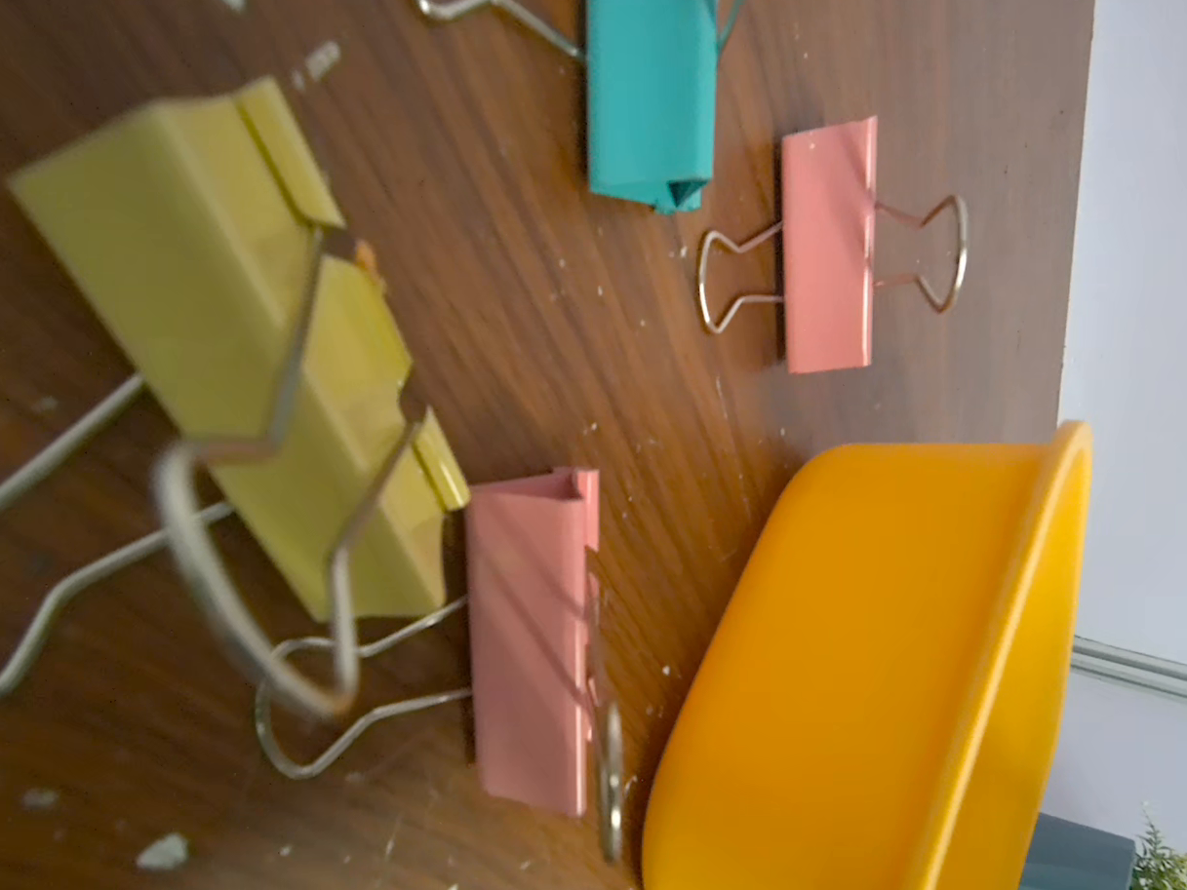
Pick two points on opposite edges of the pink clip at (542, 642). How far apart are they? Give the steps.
Actual size ≈ 2.0 cm
Endpoints: (471, 642), (589, 642)
Size in pixels = 589 - 471 = 118 px
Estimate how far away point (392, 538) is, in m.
0.08
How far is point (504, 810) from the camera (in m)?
0.13
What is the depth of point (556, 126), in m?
0.11
